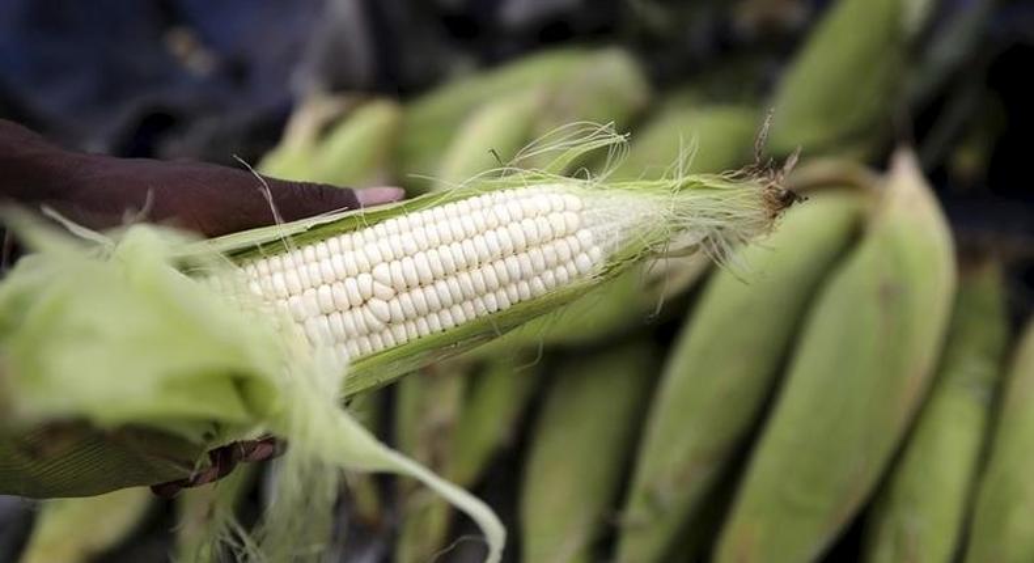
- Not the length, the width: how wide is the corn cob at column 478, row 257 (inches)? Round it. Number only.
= 2
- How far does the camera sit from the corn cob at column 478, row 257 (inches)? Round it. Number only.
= 25
